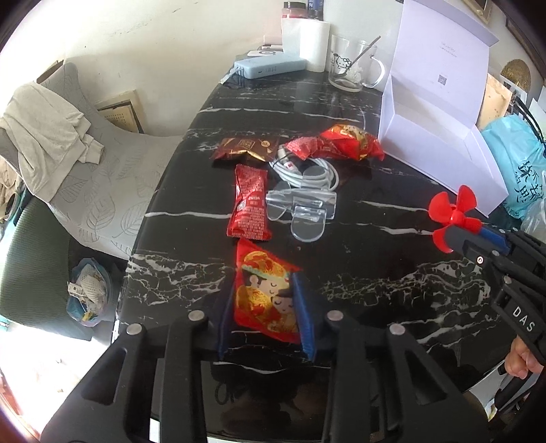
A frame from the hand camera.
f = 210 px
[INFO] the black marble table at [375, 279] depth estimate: 15.2 cm.
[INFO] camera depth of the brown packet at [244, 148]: 20.9 cm.
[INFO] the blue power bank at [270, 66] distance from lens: 33.8 cm.
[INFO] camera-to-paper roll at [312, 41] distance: 32.2 cm.
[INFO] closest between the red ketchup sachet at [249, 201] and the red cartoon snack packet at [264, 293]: The red cartoon snack packet.
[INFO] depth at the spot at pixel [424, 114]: 30.8 cm.
